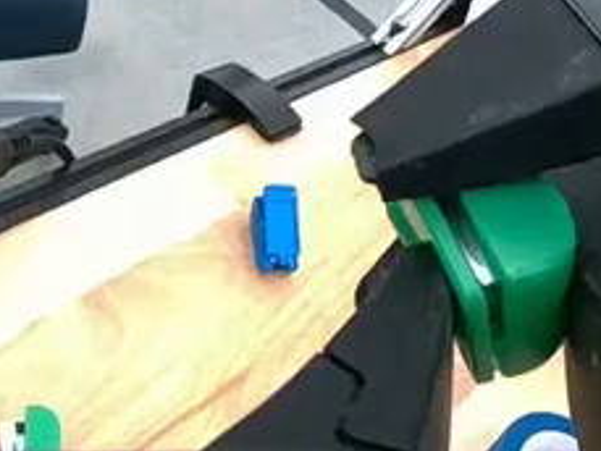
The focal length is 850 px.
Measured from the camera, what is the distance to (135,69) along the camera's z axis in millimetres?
1729

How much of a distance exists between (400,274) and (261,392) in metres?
0.276

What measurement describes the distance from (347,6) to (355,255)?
1791 millimetres

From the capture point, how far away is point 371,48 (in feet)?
1.819

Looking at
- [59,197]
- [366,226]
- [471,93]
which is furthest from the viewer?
[366,226]

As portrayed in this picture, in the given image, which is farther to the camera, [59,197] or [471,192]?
[59,197]

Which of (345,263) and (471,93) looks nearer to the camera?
(471,93)

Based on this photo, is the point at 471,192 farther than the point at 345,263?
No

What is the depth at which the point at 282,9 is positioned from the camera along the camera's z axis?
2.022 metres

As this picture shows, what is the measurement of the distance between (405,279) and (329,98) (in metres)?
0.418

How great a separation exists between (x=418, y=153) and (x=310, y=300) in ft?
1.000

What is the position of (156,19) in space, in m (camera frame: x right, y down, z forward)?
(-0.306, -0.448, 1.862)

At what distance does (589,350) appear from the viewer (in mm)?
87

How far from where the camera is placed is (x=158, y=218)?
1.340ft

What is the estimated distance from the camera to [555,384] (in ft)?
1.340

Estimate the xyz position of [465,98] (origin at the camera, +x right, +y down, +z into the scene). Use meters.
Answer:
(0.020, -0.015, 0.101)

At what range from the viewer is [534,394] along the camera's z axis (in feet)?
1.311

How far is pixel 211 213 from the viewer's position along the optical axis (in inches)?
16.45

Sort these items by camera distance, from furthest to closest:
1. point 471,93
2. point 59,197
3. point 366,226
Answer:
point 366,226 > point 59,197 > point 471,93

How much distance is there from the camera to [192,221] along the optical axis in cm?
41.3

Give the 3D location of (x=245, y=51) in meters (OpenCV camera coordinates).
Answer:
(-0.115, -0.384, 1.869)

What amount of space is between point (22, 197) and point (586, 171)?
31.2 cm

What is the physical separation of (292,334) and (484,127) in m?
0.294
